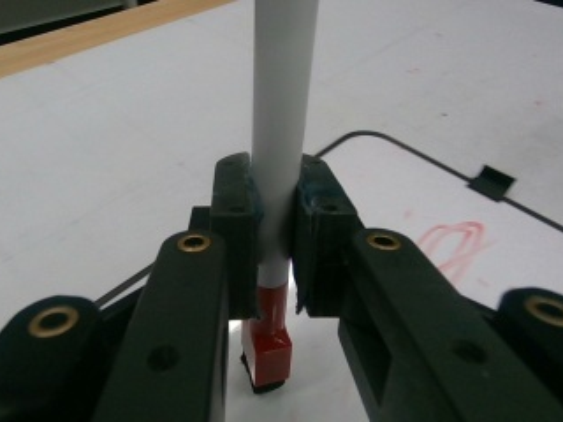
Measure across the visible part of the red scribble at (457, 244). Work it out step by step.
Actual size ≈ 1.9 cm
Edge pixels: (438, 225), (472, 259)
Apparent size = √((472 − 438)² + (259 − 225)²) = 48 px
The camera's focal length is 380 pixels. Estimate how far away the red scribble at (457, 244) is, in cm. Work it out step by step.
Depth = focal length × actual size / apparent size = 380 × 1.9 / 48 = 15.0 cm
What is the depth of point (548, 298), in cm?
6.0
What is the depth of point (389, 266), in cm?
6.7
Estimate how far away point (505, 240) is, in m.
0.164
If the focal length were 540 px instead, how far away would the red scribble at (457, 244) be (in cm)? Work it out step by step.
Depth = focal length × actual size / apparent size = 540 × 1.9 / 48 = 21.4 cm
